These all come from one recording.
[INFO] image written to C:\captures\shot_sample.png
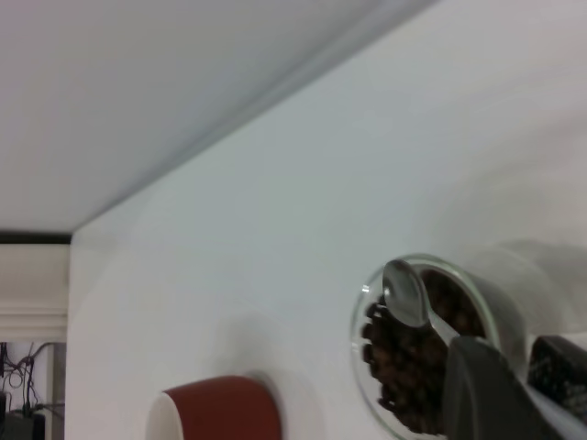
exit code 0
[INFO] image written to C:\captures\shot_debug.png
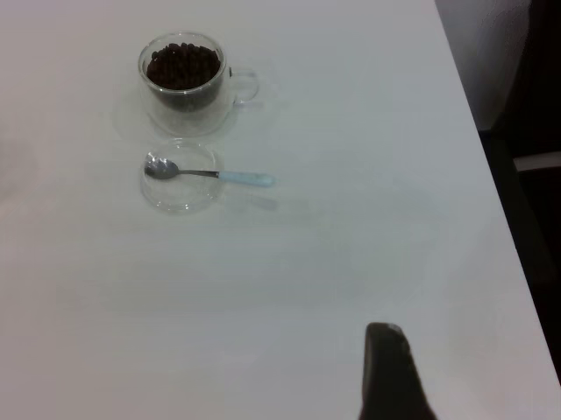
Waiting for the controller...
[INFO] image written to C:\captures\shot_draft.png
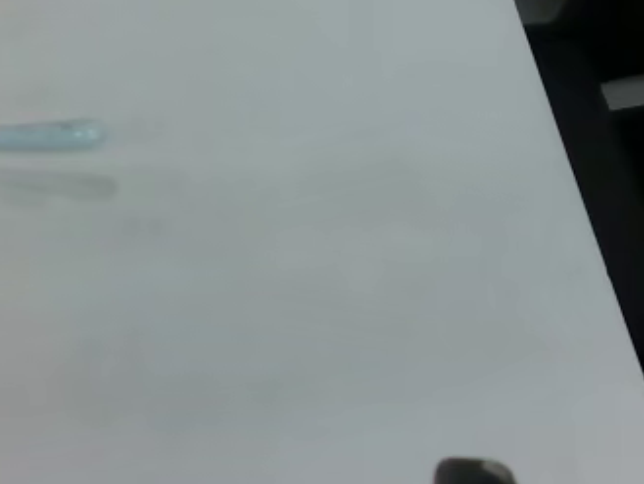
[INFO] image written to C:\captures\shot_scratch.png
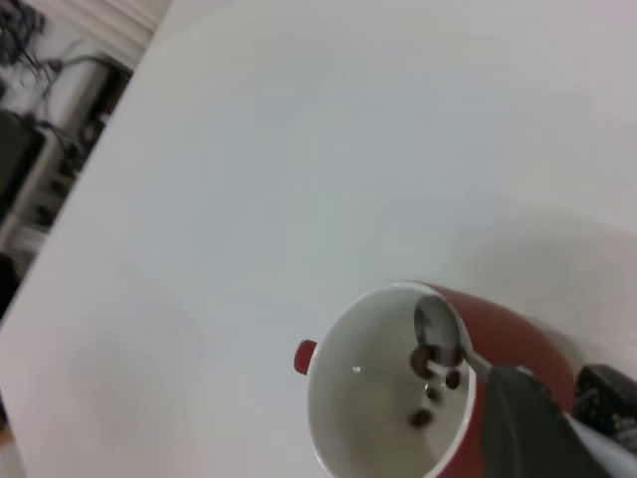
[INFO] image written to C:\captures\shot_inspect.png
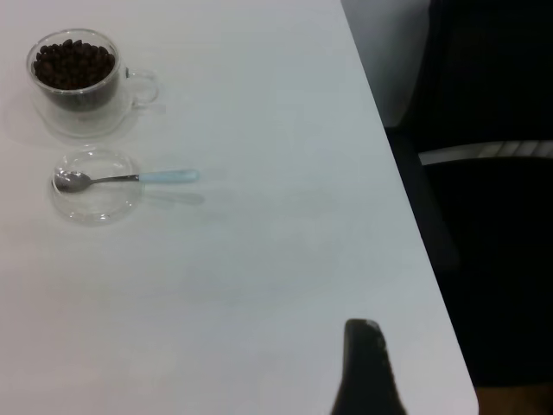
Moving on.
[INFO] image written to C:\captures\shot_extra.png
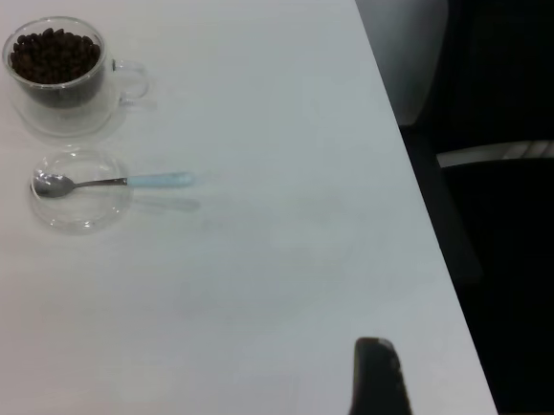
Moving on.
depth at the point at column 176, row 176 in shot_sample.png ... 65 cm.
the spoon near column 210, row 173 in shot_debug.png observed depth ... 56 cm.
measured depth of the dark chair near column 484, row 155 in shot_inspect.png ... 93 cm.
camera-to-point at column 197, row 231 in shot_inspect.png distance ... 52 cm.
